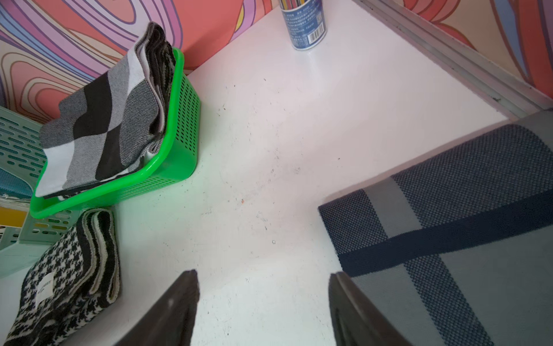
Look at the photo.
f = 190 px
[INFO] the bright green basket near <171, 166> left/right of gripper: Left.
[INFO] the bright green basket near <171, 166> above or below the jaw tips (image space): Above.
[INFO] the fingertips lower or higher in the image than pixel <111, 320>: Higher.
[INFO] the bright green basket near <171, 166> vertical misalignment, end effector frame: Down: 4.2 centimeters.
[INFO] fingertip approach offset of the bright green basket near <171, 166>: 21.9 centimeters.
